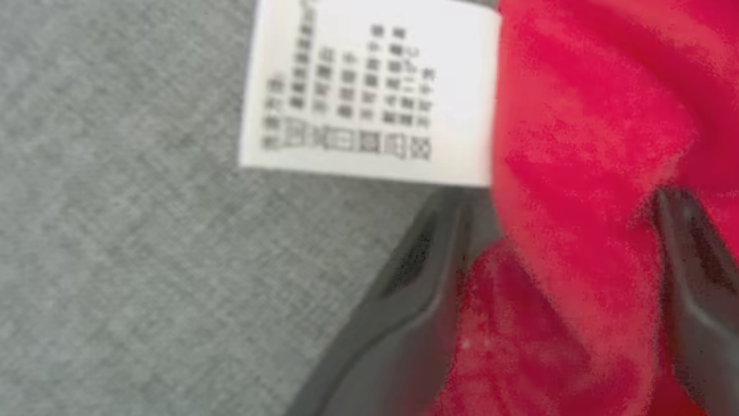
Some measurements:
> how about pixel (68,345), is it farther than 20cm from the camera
no
